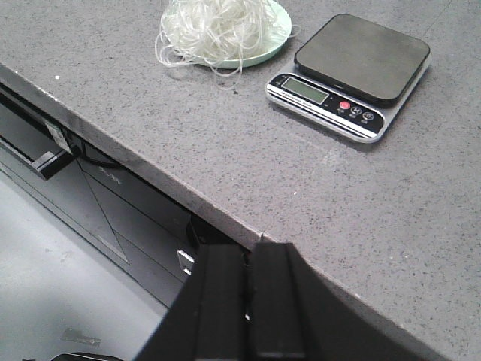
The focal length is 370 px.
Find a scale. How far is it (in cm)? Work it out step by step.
Location: (353, 75)
Opposite edges: (302, 47), (404, 101)
Size in pixels = sqrt((404 - 302)^2 + (101 - 47)^2) = 115 px
Actual size: about 14.1 cm
Depth = focal length * actual size / size in pixels = 370 * 14.1 / 115 = 45.4 cm
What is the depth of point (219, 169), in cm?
39.6
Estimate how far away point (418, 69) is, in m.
0.453
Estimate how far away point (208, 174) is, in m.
0.391
